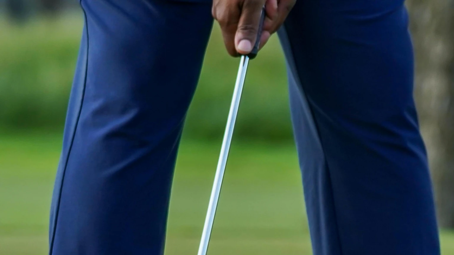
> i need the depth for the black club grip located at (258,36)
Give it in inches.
Approximately 100 in
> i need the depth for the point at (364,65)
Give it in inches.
Approximately 103 in
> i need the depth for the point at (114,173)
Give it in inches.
Approximately 100 in
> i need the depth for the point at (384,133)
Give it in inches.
Approximately 104 in
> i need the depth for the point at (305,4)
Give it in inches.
Approximately 103 in
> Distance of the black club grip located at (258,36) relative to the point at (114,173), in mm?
Approximately 254 mm
